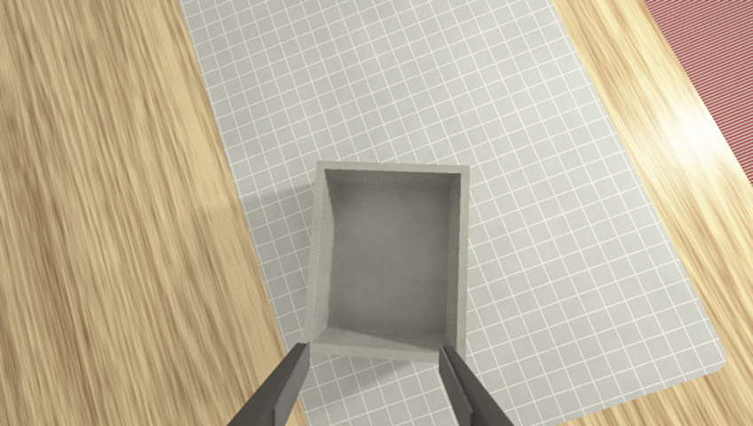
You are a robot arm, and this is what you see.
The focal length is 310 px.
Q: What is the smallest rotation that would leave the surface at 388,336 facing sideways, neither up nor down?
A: about 0 degrees
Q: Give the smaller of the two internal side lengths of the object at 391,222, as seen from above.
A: about 0.10 m
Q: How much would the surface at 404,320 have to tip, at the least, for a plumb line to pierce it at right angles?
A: about 0 degrees
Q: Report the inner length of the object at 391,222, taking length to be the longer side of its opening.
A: about 0.13 m
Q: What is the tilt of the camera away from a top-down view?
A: about 8 degrees
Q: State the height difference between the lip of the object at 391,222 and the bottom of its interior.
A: about 0.05 m
